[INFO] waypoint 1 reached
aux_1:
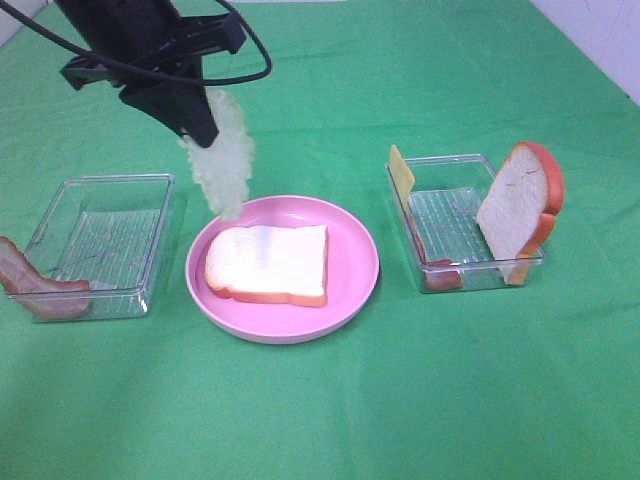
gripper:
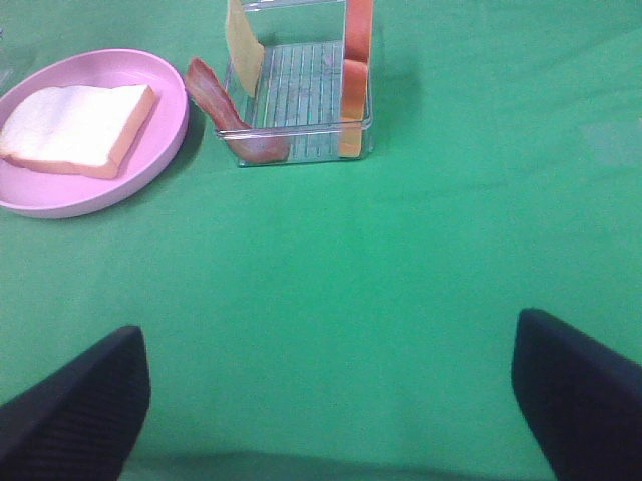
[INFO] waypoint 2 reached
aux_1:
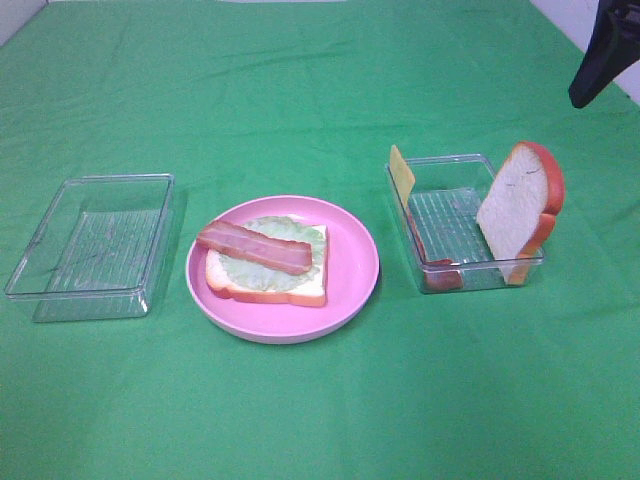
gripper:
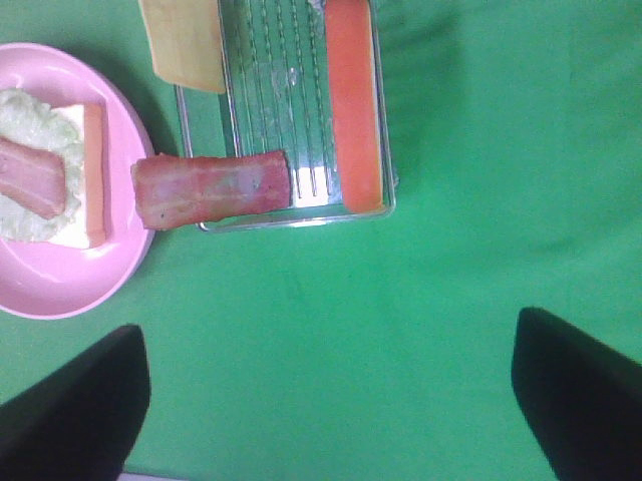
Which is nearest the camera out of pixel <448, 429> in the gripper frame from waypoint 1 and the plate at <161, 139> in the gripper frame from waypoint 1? pixel <448, 429> in the gripper frame from waypoint 1
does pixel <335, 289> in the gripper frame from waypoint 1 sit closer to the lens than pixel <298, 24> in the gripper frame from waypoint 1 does yes
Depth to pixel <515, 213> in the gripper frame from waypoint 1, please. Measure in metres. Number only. 0.378
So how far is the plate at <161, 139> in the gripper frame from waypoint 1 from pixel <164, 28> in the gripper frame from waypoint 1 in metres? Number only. 0.198
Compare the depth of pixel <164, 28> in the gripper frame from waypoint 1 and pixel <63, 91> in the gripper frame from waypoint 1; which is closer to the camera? pixel <63, 91> in the gripper frame from waypoint 1
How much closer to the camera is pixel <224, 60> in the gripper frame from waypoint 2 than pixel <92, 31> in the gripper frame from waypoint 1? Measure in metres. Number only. 0.245
